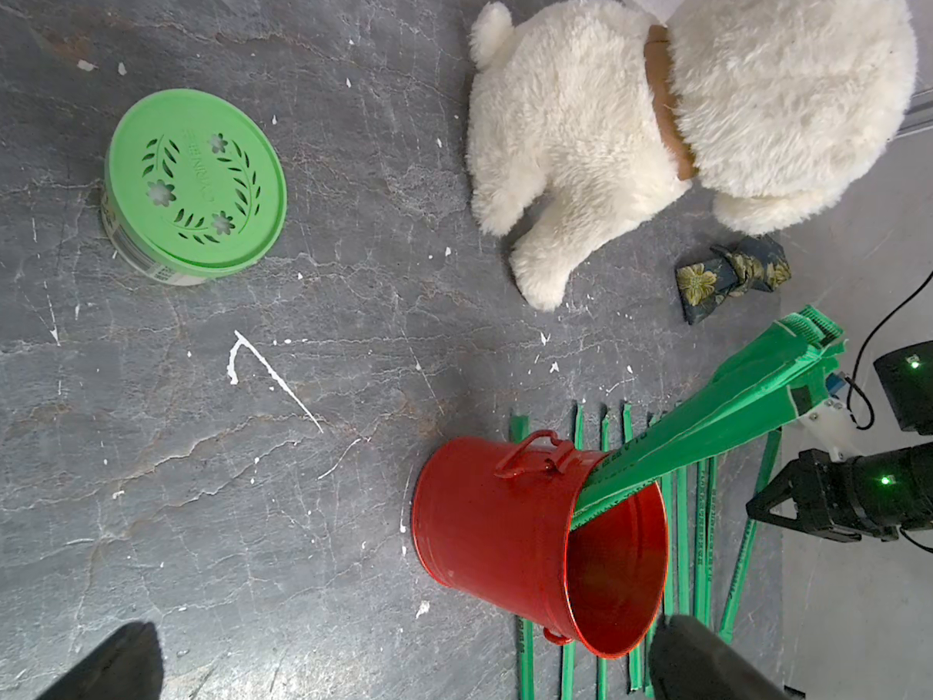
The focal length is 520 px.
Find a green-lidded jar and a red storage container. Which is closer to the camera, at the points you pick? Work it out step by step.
Green-lidded jar: pixel (195, 184), depth ≈ 20.2 cm
Red storage container: pixel (502, 529), depth ≈ 25.8 cm
Comparison: 20.2 < 25.8
Answer: green-lidded jar
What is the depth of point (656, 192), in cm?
31.3
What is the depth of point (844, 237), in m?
0.746
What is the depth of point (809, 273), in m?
0.771
